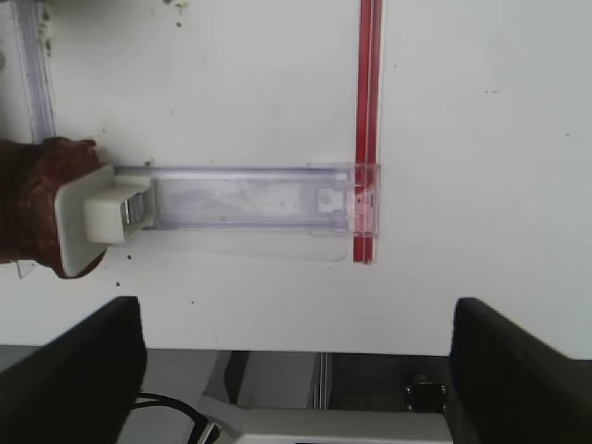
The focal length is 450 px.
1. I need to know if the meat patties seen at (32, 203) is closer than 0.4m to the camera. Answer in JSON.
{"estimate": true}
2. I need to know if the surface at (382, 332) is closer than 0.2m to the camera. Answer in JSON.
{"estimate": false}
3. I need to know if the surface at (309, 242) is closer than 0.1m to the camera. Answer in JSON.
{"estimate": false}
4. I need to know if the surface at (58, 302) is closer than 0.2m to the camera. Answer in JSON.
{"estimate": false}
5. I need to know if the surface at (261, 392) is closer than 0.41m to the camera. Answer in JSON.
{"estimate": false}
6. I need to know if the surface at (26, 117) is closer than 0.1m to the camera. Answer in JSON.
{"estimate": false}
